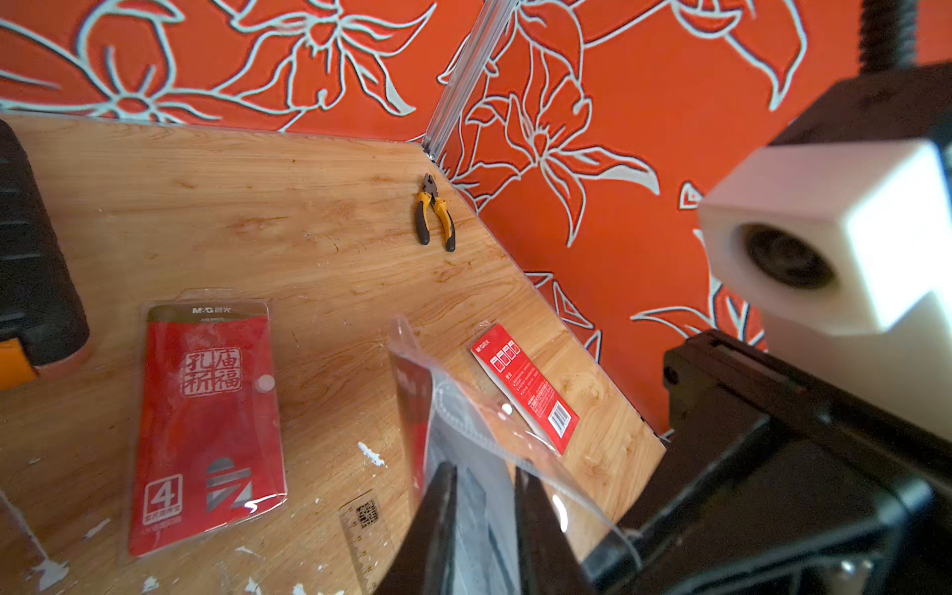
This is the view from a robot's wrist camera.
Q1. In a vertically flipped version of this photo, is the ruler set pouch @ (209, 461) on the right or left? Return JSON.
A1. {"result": "left"}

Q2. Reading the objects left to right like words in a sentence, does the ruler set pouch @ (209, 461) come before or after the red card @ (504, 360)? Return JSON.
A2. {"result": "before"}

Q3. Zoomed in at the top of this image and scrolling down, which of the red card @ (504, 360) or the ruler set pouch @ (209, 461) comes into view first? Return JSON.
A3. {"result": "the red card"}

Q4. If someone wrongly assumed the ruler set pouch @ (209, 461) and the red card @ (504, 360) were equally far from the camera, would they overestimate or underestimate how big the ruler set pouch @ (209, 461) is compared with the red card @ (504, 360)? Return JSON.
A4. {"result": "overestimate"}

